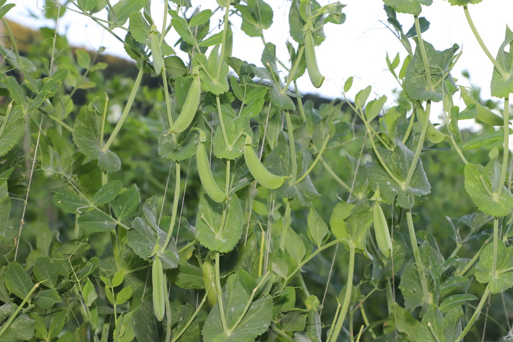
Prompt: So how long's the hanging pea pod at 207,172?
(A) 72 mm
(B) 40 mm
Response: (A) 72 mm

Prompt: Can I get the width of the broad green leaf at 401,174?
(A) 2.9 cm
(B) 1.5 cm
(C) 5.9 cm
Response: (C) 5.9 cm

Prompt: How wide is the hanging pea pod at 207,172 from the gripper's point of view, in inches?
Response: 0.5 in.

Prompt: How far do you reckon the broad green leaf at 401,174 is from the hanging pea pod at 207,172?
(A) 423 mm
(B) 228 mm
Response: (B) 228 mm

